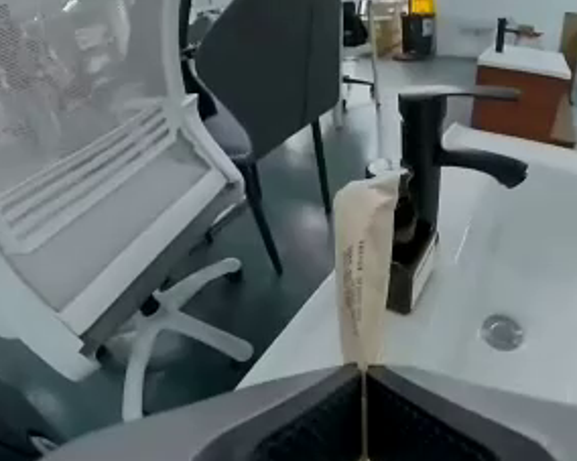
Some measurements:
**Question:** I need to know which of point (452, 19) and the dark grey office chair @ (273, 49) is farther from the camera.
**Answer:** I think point (452, 19).

**Question:** Give the range difference of point (191, 319) relative to point (336, 323). A rough figure will do.
**Answer:** Approximately 19in.

**Question:** Work out whether point (433, 51) or point (263, 183) is the more distant one.
**Answer:** It's point (433, 51).

**Question:** the depth at point (549, 234)? A rough figure will do.
**Answer:** That's 12in.

**Question:** Along the viewing direction, how far away is point (311, 206)? A rough figure will do.
**Answer:** Around 48in.

**Question:** What is the direct line distance between point (433, 51) and the dark grey office chair @ (273, 49)? A rough figure will do.
**Answer:** Approximately 155in.

**Question:** Distance of point (336, 323) relative to point (549, 234)? A rough figure will do.
**Answer:** Straight line: 12in.

